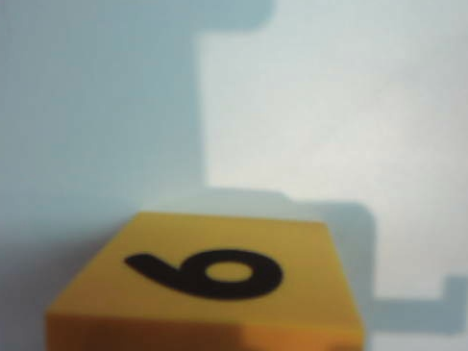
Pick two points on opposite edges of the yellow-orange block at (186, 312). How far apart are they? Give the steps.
Actual span ~ 5.0 cm
Edge pixels: (47, 312), (357, 312)
Span in the image = 357 - 47 = 310 px
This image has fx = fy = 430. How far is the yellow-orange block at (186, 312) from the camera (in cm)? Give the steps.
Depth = focal length * actual span / span in the image = 430 * 5.0 / 310 = 6.9 cm
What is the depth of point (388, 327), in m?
0.124
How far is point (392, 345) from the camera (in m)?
0.125
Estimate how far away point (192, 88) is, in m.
0.108
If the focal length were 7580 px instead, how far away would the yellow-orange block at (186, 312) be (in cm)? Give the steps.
Depth = focal length * actual span / span in the image = 7580 * 5.0 / 310 = 122.3 cm
